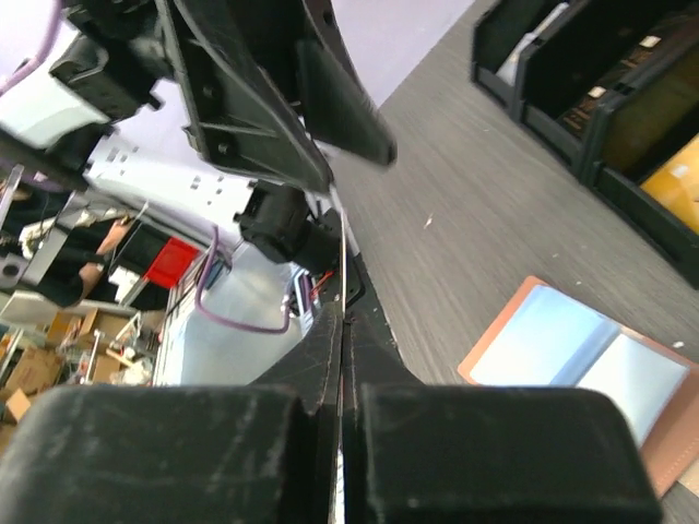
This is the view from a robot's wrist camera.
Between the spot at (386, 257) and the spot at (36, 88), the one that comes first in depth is the spot at (36, 88).
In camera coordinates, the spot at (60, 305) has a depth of 1.704 meters.
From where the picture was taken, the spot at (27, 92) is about 0.373 meters away.
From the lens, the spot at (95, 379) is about 3.747 meters away.
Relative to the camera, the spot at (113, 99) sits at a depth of 0.296 meters.
